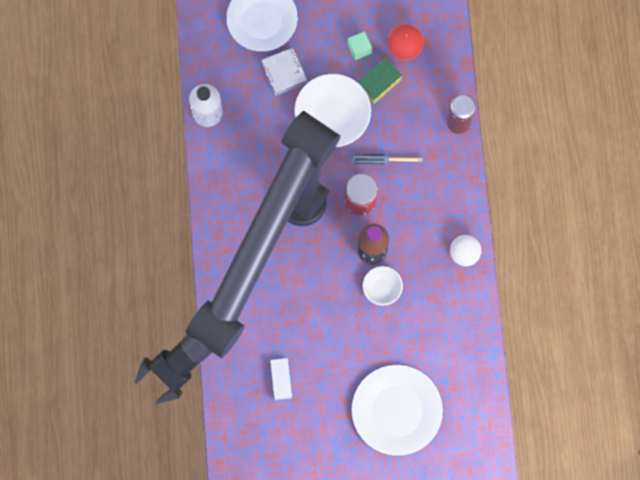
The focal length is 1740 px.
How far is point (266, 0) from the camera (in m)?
3.922
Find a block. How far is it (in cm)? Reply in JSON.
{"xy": [281, 379], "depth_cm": 371.4}
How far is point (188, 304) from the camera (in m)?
4.492
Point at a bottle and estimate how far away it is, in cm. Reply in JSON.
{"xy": [373, 244], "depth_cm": 366.1}
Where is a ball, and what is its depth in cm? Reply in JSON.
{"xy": [465, 250], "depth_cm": 373.4}
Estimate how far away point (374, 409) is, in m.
3.721
